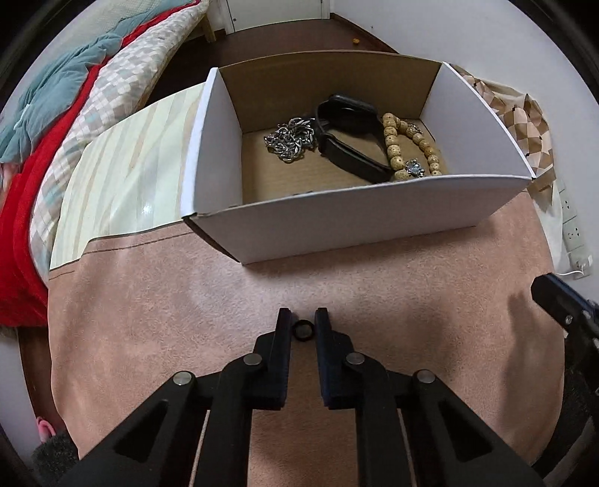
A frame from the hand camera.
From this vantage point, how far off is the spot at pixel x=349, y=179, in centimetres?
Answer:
It's roughly 15.5 centimetres from the lens.
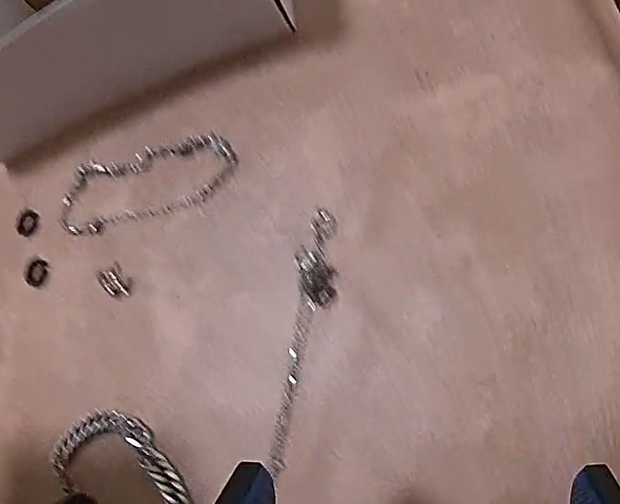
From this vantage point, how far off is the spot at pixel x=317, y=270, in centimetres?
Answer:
It's roughly 19.9 centimetres from the lens.
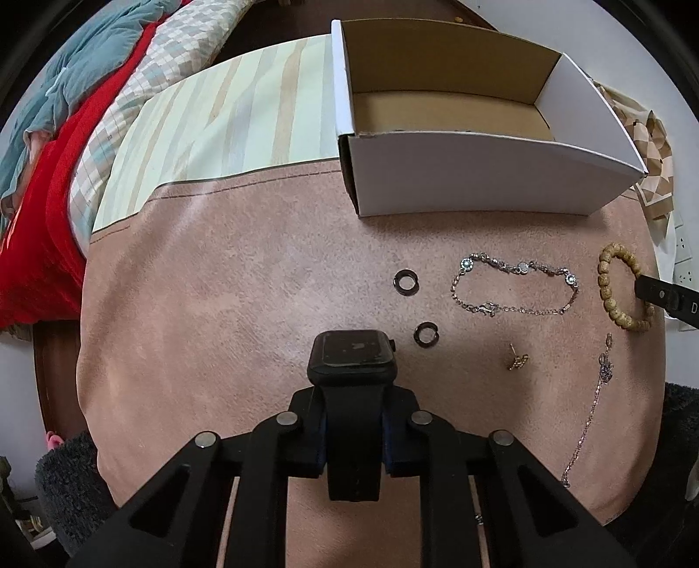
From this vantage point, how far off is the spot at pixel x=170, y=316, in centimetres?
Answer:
It's roughly 15.2 centimetres from the lens.
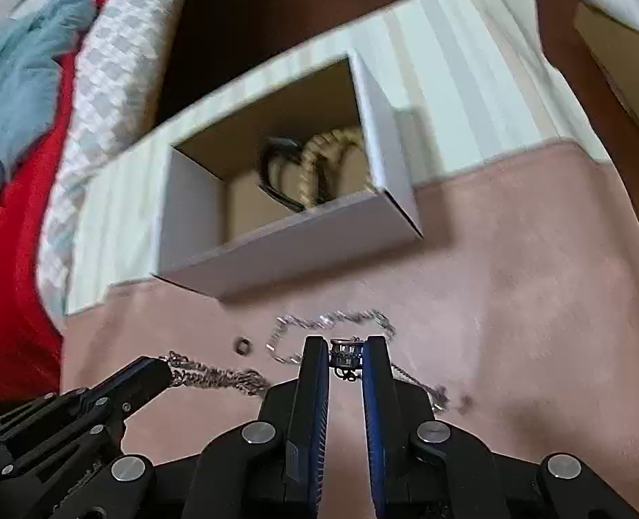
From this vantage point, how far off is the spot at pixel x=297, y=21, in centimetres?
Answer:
It's roughly 121.0 centimetres from the lens.
